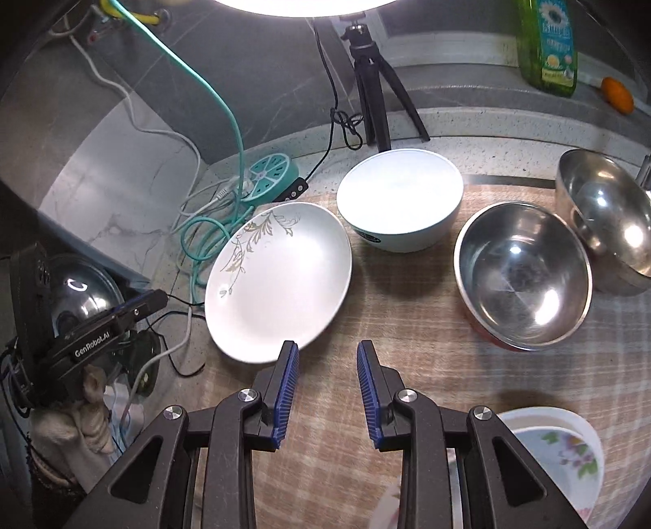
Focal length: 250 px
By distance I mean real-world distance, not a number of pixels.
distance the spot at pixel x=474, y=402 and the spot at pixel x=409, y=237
5.5 inches
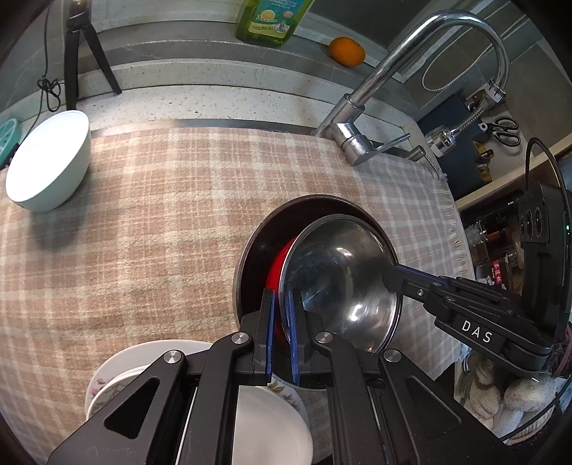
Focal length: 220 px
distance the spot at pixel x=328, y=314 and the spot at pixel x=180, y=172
7.7 inches
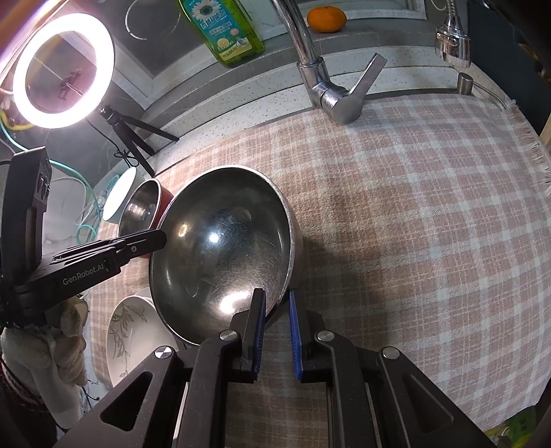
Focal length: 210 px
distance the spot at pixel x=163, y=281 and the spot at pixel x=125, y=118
15.5 inches
